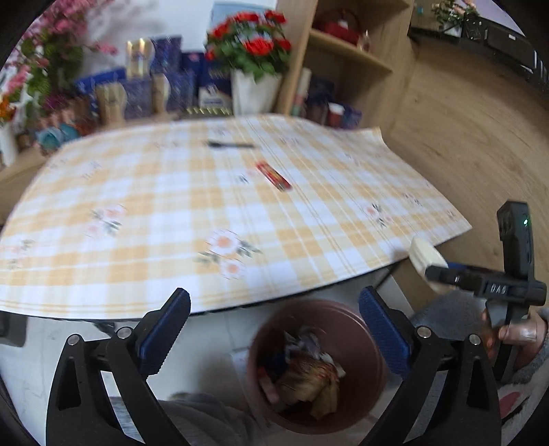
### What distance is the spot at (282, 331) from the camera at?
16.3 in.

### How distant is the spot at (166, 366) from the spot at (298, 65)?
40.3 in.

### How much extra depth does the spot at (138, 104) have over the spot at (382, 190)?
5.0 in.

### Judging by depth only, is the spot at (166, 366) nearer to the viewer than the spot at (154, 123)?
Yes.

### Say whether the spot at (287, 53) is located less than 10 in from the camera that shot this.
No.

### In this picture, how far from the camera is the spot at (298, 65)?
20.5 in.

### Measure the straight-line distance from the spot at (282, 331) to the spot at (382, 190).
15.2 in.

